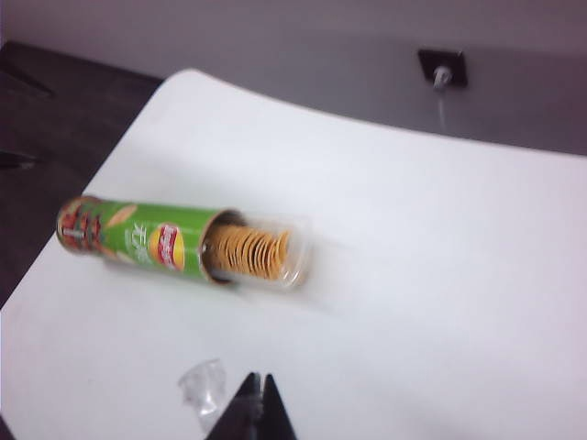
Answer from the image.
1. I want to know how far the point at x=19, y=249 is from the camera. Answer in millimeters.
1682 mm
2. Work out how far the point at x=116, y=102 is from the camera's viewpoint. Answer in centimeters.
185.1 cm
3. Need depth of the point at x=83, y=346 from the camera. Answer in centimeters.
43.6 cm
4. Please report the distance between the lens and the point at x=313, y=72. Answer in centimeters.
102.5 cm
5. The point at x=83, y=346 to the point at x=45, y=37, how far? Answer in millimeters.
2313 mm
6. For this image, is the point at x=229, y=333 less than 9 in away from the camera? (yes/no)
no
